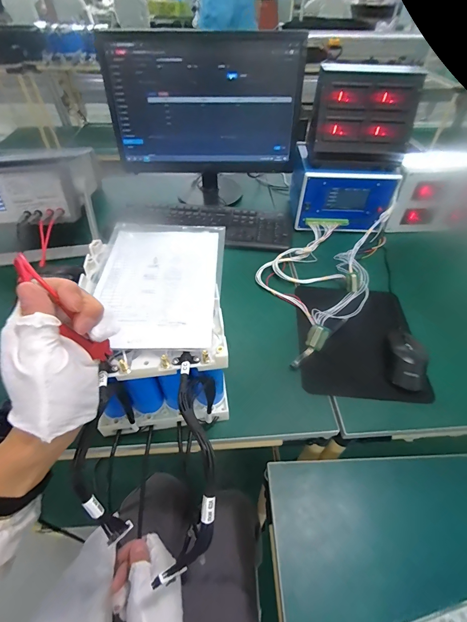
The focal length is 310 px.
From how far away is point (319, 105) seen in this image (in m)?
0.608

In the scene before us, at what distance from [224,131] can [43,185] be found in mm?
426

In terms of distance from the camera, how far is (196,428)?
0.295 meters

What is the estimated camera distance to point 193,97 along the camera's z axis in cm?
69.5

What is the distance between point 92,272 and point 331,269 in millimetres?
464

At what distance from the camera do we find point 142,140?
0.749m

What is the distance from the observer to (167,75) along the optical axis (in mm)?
670

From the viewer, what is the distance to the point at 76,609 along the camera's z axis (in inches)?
18.06

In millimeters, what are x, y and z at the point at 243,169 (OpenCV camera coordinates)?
(25, -365, 798)

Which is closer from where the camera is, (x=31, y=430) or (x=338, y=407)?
(x=31, y=430)

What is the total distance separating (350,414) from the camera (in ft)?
1.477

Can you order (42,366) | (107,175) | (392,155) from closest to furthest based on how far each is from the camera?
(42,366) → (392,155) → (107,175)

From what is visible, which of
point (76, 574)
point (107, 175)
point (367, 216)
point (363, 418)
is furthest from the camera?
point (107, 175)

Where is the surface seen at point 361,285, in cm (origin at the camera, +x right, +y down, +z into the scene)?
(25.6, -5.0, 61.5)

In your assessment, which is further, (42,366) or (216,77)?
(216,77)

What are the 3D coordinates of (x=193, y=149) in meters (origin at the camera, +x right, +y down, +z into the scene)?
(-0.101, -0.404, 0.774)

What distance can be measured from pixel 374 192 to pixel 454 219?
211 millimetres

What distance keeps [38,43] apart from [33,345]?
278.9 cm

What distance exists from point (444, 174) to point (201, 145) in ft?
1.808

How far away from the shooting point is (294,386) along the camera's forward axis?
0.493m

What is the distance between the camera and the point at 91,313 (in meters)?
0.251

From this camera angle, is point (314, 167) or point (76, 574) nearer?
point (76, 574)

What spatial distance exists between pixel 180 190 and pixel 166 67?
294 mm
